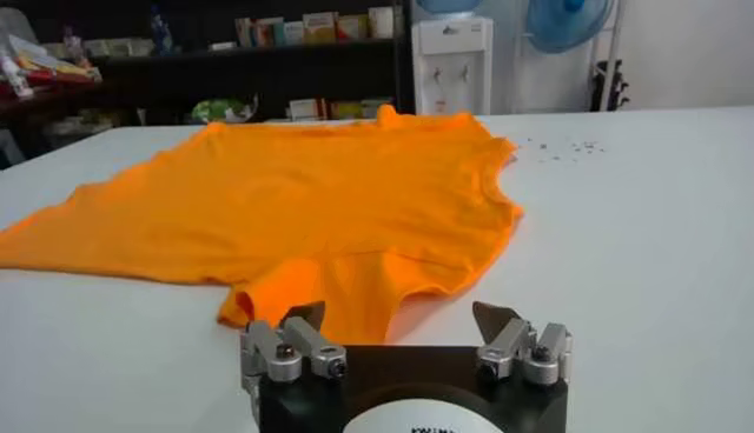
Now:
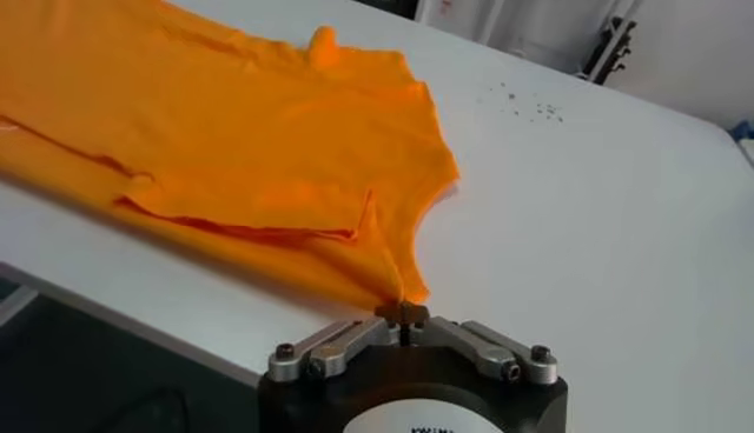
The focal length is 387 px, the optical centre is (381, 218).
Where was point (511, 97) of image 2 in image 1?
[543, 147]
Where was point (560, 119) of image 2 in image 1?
[601, 150]
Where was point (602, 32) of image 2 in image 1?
[592, 78]
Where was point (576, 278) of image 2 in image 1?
[723, 298]
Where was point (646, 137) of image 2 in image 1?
[701, 138]
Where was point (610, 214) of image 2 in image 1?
[715, 219]
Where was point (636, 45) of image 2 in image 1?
[630, 78]
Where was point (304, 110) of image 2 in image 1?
[351, 217]
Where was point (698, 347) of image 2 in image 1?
out of view
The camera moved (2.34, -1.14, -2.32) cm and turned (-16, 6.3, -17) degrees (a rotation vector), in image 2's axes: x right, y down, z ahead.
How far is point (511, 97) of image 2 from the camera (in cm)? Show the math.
Same point in image 1: (543, 147)
Lens distortion: small
Without the rotation = (543, 147) rotated by (16, -6.3, 17) degrees = (536, 82)
Shift in x = 536 - 511 = 25 px
Pixels from centre = 536 - 381 = 155 px
Depth = (focal length × move right - pixels from centre × move ahead) / shift = (387 × 2.34 - 155 × (-2.32)) / 25 = (905.58 - (-359.6)) / 25 = 1265.18 / 25 = 50.6 cm
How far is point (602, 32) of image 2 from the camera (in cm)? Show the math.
Same point in image 1: (592, 78)
Lens distortion: small
Without the rotation = (592, 78) rotated by (16, -6.3, 17) degrees = (611, 25)
Shift in x = 611 - 602 = 9 px, too small to triangulate
Depth by eye ≈ 164.5 cm
